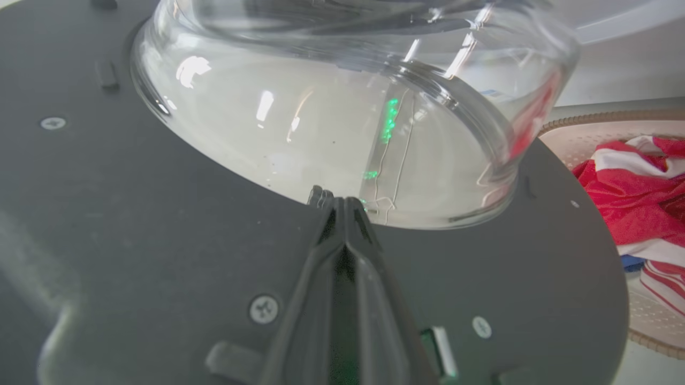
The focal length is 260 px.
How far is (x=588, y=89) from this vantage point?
0.352 m

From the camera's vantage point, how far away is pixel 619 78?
0.306m

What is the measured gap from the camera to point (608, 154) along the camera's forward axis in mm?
344

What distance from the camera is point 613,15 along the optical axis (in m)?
0.236

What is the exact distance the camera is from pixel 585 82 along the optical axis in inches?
13.40

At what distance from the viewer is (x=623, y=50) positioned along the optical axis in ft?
0.846

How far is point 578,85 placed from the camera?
0.355 meters
